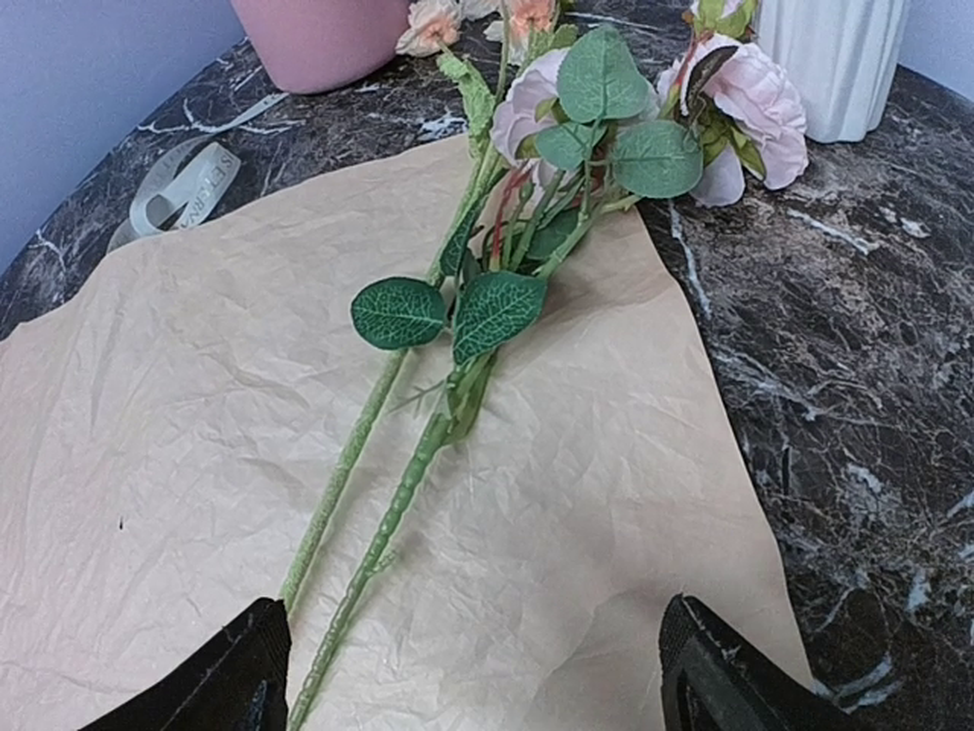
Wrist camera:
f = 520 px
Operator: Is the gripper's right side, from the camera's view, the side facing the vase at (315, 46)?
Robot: No
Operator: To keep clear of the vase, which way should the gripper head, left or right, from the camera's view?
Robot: Right
